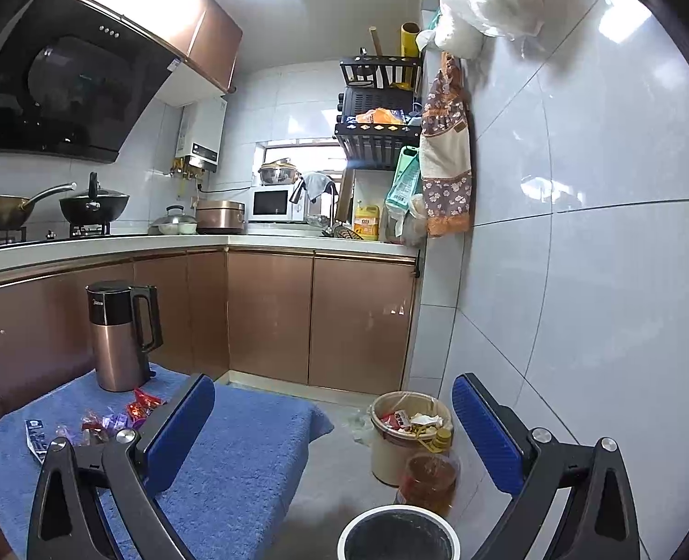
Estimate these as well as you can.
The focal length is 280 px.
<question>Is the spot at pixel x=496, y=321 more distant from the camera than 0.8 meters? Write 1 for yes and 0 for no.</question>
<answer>0</answer>
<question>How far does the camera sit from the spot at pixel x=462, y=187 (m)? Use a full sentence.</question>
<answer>Seen from the camera, the spot at pixel x=462, y=187 lies at a depth of 0.832 meters.</answer>
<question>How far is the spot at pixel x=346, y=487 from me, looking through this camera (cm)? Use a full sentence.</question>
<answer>The z-distance from the camera to the spot at pixel x=346, y=487 is 77.7 centimeters.</answer>
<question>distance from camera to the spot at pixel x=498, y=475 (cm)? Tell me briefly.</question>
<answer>The depth of the spot at pixel x=498, y=475 is 6.7 centimeters.</answer>
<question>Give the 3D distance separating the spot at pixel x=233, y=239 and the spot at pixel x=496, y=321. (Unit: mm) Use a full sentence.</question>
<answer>Between the spot at pixel x=233, y=239 and the spot at pixel x=496, y=321, the distance is 1157 millimeters.</answer>
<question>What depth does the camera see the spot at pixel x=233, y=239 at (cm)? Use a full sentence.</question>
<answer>The estimated depth of the spot at pixel x=233, y=239 from the camera is 127.9 centimeters.</answer>
